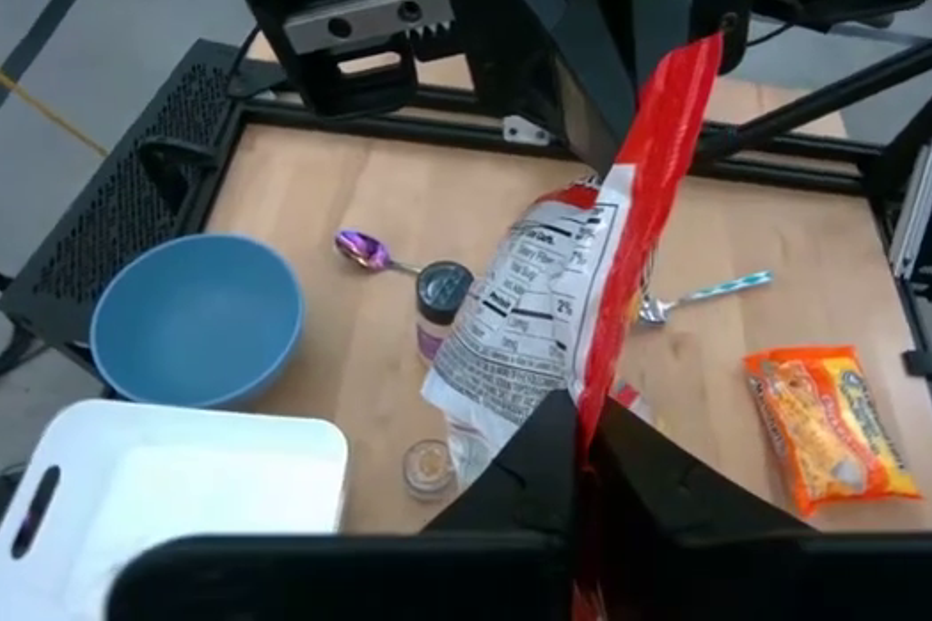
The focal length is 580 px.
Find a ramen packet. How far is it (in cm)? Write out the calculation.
Position in the image: (840, 460)
Edges: (800, 348), (856, 499)
Size in the image = √((856 - 800)² + (499 - 348)²) = 161 px
True size ≈ 13.9 cm
Distance from the camera = focal length · true size / size in the image = 580 · 13.9 / 161 = 50.1 cm
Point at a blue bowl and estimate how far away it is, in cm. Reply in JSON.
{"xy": [197, 313], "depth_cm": 48.2}
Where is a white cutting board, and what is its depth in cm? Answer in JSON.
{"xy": [178, 472], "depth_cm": 43.6}
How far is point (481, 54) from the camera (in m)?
0.154
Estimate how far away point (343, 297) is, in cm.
53.3
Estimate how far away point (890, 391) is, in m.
0.554
